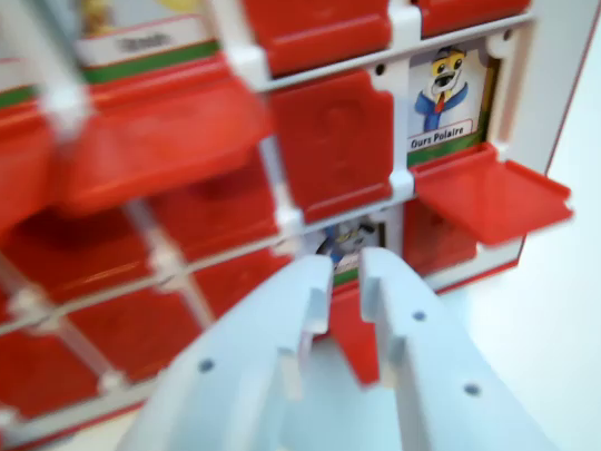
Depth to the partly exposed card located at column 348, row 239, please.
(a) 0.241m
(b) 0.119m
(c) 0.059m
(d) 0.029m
b
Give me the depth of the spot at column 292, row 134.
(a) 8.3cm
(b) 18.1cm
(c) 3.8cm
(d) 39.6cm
a
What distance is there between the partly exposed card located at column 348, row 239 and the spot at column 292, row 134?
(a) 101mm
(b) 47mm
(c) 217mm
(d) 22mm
b
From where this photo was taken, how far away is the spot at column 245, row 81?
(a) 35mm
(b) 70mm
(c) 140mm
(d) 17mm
b
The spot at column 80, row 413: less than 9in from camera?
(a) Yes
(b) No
a
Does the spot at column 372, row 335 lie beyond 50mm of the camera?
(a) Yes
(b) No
a
